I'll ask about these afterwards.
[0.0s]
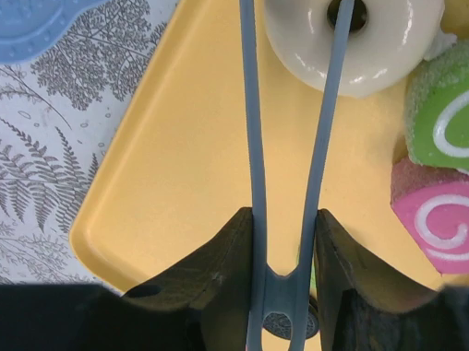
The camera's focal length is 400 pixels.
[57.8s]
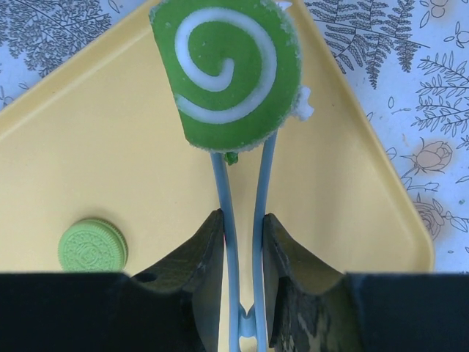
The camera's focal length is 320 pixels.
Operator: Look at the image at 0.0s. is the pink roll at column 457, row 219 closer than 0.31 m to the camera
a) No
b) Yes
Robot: b
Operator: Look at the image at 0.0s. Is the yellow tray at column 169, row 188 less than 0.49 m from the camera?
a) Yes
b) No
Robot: a
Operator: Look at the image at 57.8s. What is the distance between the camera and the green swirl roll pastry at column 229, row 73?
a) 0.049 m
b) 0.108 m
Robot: b
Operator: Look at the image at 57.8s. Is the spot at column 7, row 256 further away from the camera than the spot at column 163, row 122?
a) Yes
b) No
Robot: a
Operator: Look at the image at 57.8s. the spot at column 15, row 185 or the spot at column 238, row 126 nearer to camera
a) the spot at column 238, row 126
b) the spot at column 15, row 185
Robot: a
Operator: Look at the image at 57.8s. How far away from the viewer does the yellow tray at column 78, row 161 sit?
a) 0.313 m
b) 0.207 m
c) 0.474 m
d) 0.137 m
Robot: b
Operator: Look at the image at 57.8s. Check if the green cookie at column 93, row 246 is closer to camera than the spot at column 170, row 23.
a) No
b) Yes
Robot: a
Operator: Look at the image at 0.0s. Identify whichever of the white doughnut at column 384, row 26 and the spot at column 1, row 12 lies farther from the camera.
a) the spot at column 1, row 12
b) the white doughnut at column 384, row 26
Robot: a
